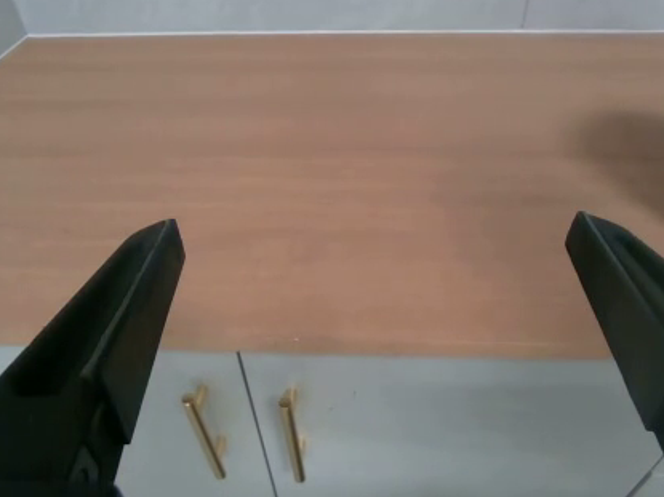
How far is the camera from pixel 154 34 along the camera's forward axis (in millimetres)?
863

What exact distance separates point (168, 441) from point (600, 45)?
823 millimetres

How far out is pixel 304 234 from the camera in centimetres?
47.2

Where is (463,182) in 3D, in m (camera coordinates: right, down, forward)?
(0.132, -0.066, 0.527)

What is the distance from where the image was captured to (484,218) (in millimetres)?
483

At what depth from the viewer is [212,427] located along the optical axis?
1.663 feet

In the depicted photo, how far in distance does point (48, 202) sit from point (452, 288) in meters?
0.396

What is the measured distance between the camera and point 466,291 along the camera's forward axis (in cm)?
41.5

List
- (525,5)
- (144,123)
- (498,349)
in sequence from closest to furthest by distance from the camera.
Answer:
(498,349) → (144,123) → (525,5)

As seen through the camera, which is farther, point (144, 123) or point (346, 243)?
point (144, 123)

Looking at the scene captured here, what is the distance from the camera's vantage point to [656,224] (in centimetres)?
47.2

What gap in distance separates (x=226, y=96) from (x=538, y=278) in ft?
1.500

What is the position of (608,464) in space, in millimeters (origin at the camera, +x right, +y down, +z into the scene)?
(295, 230, 546)

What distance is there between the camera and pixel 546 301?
0.404 metres

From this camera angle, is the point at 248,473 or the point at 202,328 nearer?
the point at 202,328

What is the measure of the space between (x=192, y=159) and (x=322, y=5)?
40.3 centimetres

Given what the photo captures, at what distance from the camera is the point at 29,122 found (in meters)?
0.645

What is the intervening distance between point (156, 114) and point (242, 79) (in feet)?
0.453

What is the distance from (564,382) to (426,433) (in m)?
0.143

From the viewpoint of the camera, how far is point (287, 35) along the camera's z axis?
0.848 meters

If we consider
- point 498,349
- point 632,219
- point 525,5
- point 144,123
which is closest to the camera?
point 498,349

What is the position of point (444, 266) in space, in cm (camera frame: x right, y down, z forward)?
(9.4, 1.5, 43.8)

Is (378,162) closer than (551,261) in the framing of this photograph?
No
